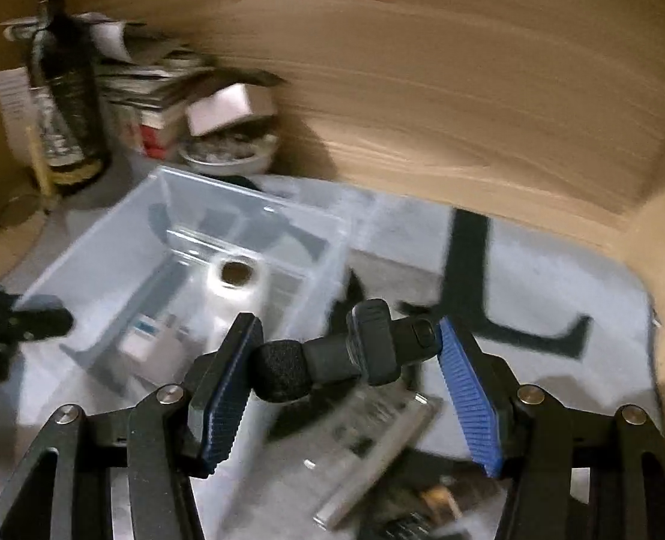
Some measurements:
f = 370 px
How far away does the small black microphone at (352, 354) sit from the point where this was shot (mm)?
I'd estimate 108 mm.
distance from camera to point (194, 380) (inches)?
I'd say 3.5 in.
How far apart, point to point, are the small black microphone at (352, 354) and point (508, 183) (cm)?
I'd say 33.7 cm.
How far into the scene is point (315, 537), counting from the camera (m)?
0.165 m from the camera.
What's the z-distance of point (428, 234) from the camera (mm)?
The depth is 340 mm.
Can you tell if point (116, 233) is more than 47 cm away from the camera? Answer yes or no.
no
